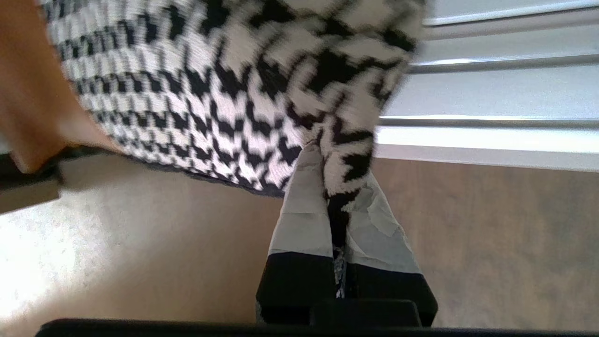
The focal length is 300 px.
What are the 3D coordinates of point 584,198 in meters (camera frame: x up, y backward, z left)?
(-0.027, -0.270, -0.261)

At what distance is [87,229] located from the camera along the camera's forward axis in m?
0.655

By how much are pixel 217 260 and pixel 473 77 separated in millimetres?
445

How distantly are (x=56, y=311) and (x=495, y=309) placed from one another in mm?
1030

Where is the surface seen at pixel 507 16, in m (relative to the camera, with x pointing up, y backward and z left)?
(0.106, -0.207, -0.145)

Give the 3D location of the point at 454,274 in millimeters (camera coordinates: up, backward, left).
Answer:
(-120, -337, -175)

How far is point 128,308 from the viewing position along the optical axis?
65.9 cm

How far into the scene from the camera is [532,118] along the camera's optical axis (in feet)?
0.715

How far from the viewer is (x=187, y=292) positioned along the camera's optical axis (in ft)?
1.819

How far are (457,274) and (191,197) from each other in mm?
397

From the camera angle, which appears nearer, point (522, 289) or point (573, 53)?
point (573, 53)

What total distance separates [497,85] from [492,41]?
0.032 meters

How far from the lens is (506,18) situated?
0.208 meters

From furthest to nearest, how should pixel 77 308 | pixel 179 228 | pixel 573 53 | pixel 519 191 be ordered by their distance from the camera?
pixel 77 308, pixel 179 228, pixel 519 191, pixel 573 53

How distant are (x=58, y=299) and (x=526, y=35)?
108.0cm

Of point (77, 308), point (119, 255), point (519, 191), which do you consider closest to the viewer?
point (519, 191)

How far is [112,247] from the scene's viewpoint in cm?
63.0

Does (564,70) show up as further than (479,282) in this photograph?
No

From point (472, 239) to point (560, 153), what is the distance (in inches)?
5.32

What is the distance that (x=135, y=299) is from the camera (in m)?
0.637

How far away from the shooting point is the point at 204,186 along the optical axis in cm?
47.6

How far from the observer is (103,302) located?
69.9 centimetres

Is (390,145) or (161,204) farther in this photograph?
(161,204)
